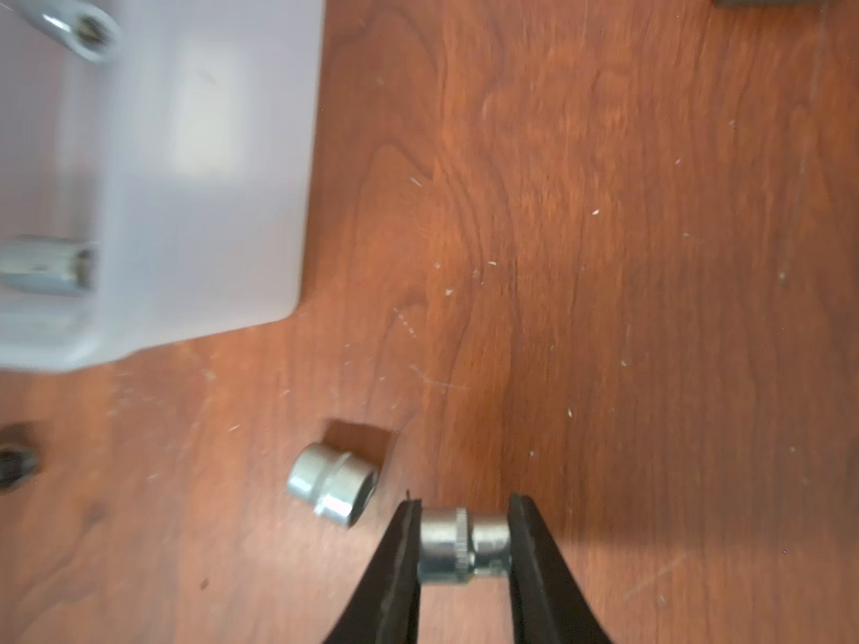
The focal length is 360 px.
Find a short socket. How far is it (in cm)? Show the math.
Location: (333, 479)
Edges: (295, 463), (367, 502)
Size in pixels = √((367 - 295)² + (502 - 463)²) = 82 px
Physical size ≈ 2.5 cm
Depth = focal length · physical size / size in pixels = 360 · 2.5 / 82 = 11.0 cm
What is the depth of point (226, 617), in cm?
12.5
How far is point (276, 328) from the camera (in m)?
0.127
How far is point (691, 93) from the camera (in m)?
0.122
